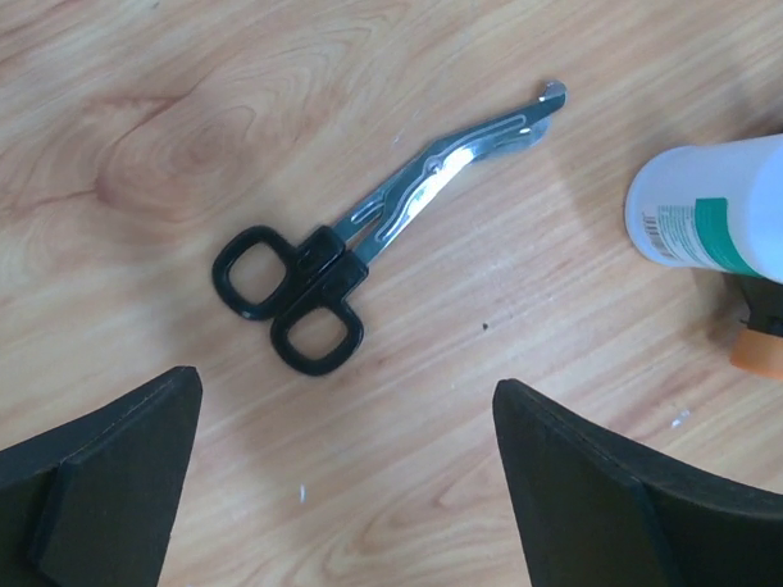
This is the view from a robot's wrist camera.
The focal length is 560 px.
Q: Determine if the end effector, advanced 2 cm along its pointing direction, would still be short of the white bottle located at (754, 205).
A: Yes.
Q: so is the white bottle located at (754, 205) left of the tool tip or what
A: No.
